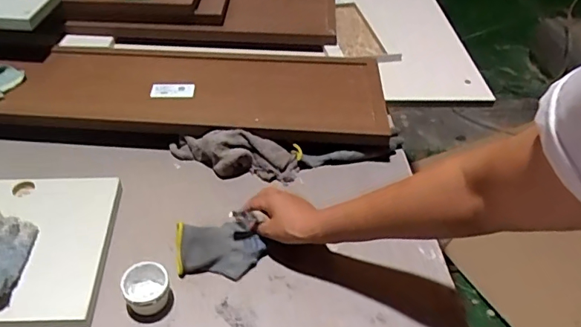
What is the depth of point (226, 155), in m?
0.751
